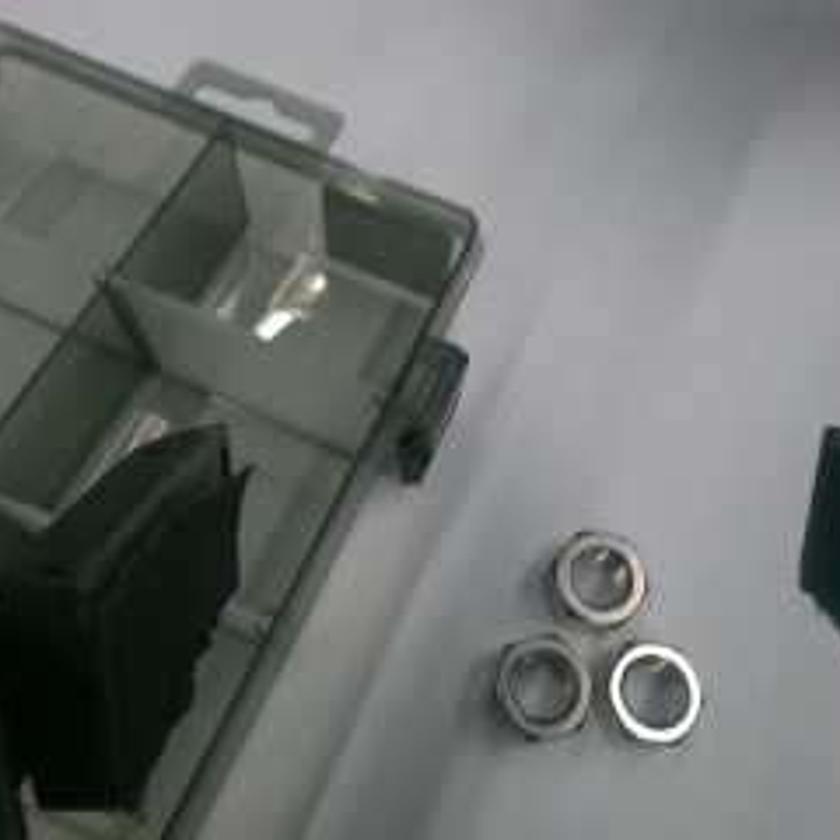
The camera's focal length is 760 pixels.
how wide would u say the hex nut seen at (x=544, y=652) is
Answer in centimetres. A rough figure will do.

approx. 2 centimetres

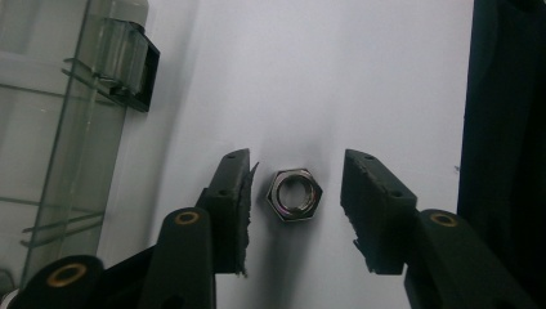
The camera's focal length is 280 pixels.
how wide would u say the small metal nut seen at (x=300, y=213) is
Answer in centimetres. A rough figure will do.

approx. 2 centimetres

